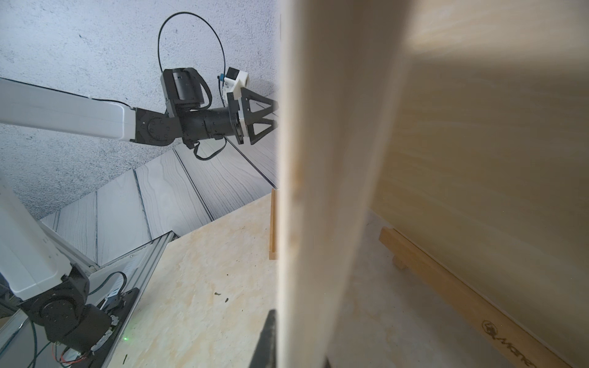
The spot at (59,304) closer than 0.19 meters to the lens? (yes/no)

No

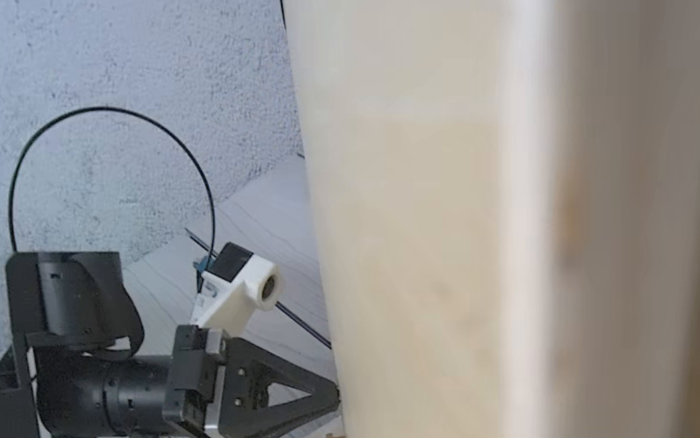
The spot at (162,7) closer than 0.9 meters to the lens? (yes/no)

Yes

